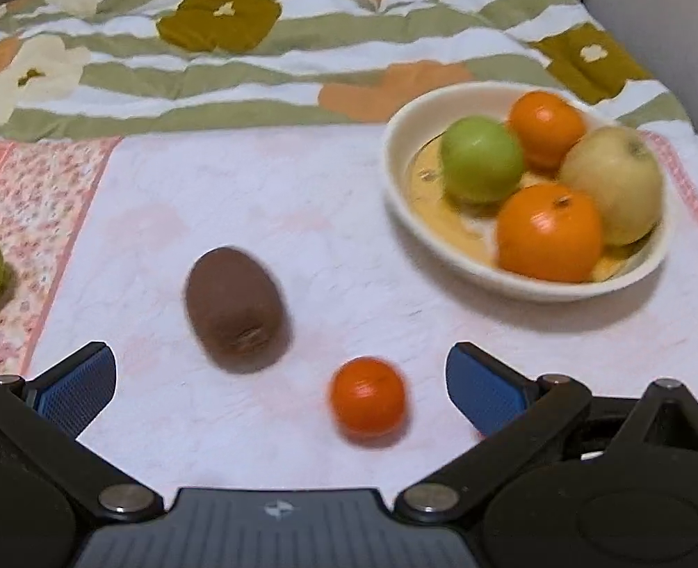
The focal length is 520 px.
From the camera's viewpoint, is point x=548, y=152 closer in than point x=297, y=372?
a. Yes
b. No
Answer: b.
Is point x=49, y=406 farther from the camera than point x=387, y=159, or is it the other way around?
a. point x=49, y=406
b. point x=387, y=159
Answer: b.
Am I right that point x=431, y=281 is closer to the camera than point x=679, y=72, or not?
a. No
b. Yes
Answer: b.
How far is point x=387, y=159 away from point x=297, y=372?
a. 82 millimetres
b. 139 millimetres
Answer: b.
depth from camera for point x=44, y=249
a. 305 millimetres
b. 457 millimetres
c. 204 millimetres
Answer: a.
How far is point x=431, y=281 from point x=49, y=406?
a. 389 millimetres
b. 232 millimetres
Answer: b.
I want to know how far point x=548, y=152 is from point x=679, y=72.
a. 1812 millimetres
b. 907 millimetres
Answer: b.
